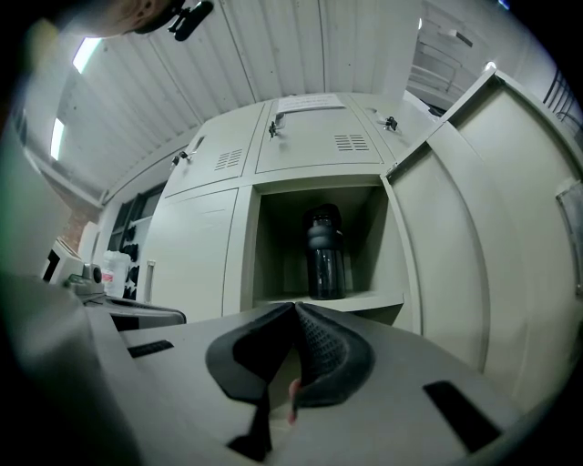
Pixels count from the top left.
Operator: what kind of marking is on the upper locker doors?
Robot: small rows of vent slots
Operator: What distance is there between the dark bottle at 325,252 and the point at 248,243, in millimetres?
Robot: 152 millimeters
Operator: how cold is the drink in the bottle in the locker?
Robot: can't tell its temperature from a photo.
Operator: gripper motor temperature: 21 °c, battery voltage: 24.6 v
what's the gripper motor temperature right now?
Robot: it's reading 21 °c.
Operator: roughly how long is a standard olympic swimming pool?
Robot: 50 metres
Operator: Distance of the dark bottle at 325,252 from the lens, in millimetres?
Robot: 276 millimeters
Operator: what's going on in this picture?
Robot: a gripper is pointed at an open compartment in a pale metal locker with a dark bottle standing inside, seen through a wide fisheye lens.
